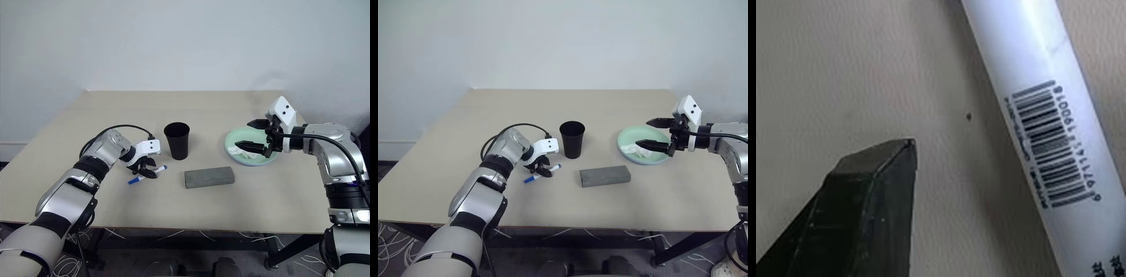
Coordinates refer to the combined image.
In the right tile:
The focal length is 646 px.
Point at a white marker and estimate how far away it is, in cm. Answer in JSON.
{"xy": [1046, 98], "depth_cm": 9.5}
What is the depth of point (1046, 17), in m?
0.097
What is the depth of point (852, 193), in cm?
7.9
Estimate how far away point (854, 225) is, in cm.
7.4
